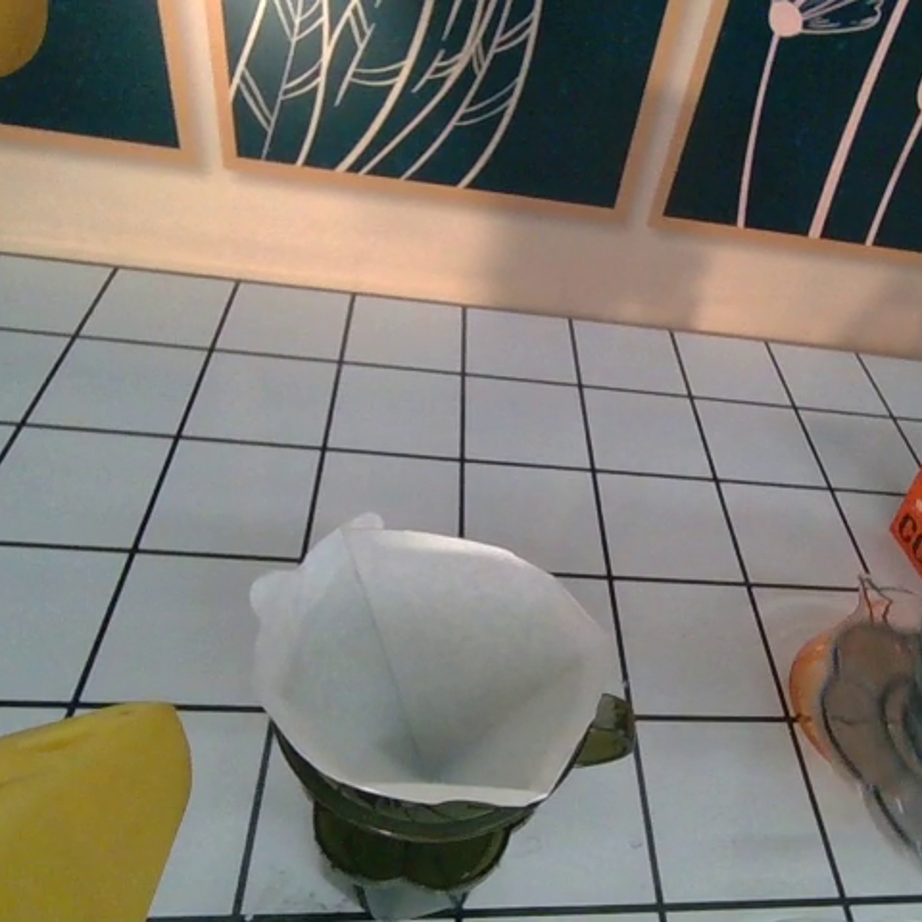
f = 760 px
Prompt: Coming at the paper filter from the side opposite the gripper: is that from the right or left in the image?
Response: left

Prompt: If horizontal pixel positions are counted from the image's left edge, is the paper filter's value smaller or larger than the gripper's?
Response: smaller

